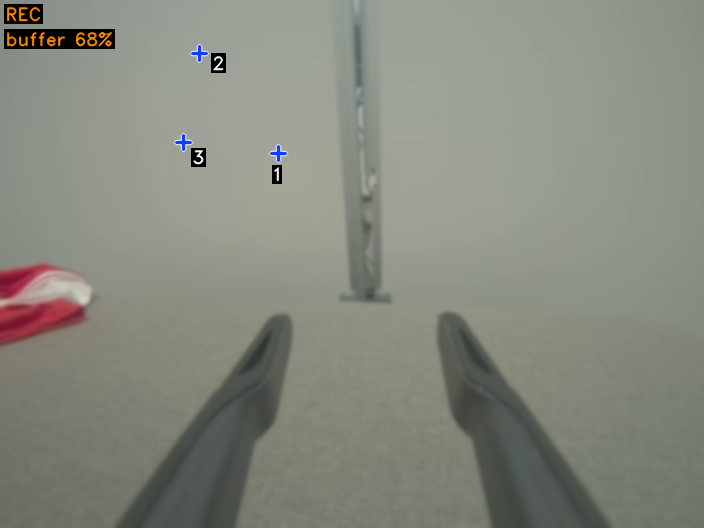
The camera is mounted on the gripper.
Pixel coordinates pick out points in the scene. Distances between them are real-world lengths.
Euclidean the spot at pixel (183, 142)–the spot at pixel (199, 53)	17.0 centimetres.
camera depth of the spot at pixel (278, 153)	71.0 centimetres.
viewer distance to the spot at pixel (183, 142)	73.0 centimetres.
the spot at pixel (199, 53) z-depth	66.0 centimetres.
